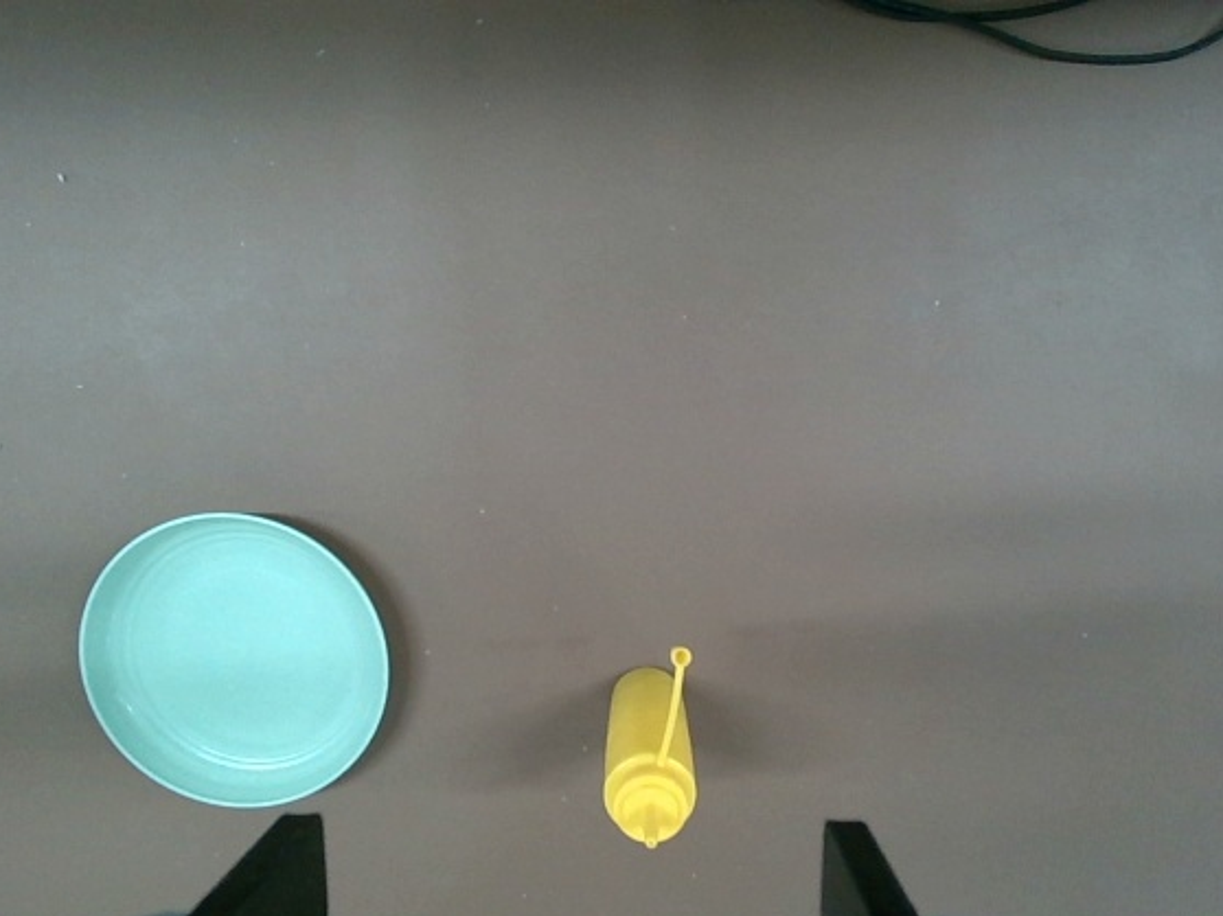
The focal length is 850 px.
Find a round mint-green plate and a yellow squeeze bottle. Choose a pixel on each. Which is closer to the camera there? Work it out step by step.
Round mint-green plate: pixel (233, 651), depth ≈ 55.9 cm
Yellow squeeze bottle: pixel (647, 789), depth ≈ 42.9 cm
Comparison: 42.9 < 55.9
Answer: yellow squeeze bottle
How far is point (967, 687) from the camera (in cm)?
57.2
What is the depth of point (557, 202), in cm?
51.7
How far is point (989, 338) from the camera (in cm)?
53.2
